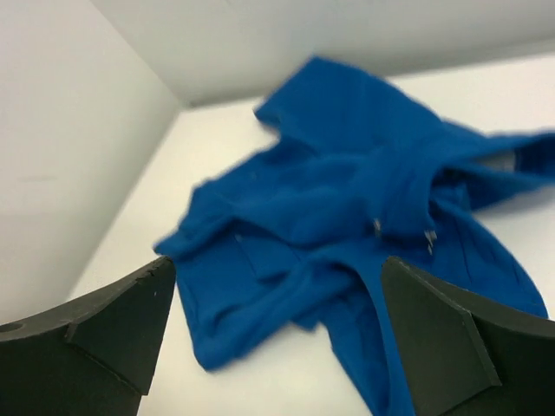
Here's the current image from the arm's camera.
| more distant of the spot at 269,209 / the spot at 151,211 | The spot at 151,211. |
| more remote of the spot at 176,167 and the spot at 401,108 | The spot at 176,167. |
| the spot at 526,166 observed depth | 41.8 centimeters. |
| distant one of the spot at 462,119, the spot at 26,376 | The spot at 462,119. |
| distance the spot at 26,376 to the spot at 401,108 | 52.2 centimeters. |
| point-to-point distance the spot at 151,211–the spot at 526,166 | 67.4 centimeters. |
